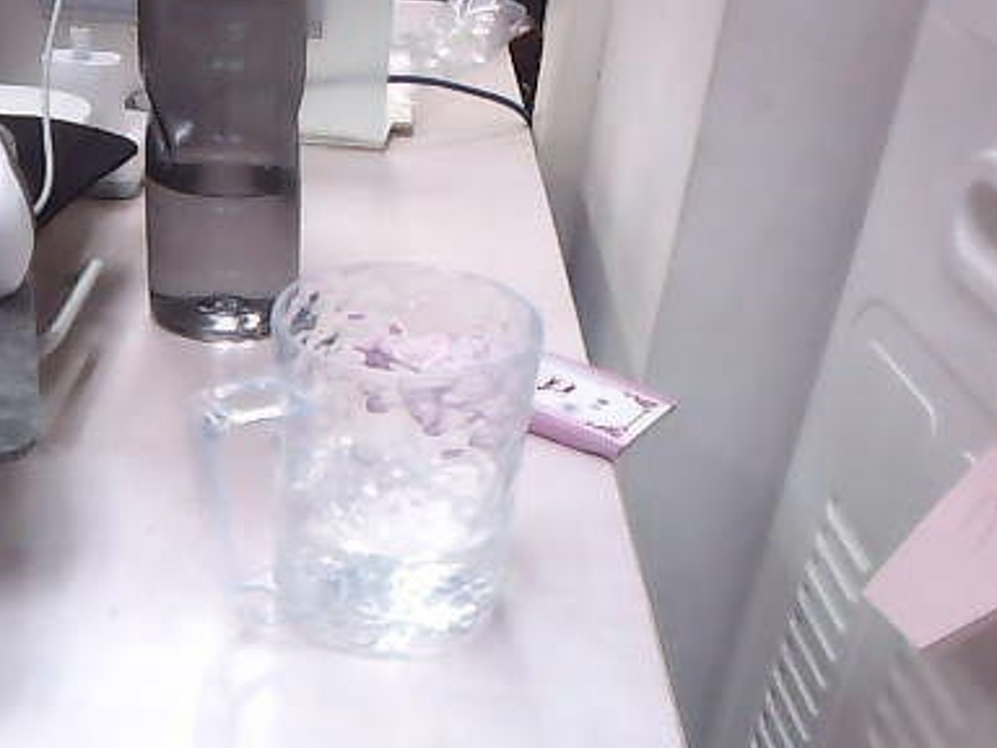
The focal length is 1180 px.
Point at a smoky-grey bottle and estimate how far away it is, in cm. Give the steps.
Pixel: (221, 107)
Opposite edges: (150, 101), (300, 111)
Size in pixels = sqrt((300 - 150)^2 + (111 - 101)^2) = 150 px
Physical size: about 6.3 cm
Depth = focal length * physical size / size in pixels = 1180 * 6.3 / 150 = 49.6 cm
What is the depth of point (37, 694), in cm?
33.6
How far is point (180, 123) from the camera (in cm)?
49.4
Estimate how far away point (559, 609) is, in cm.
38.1
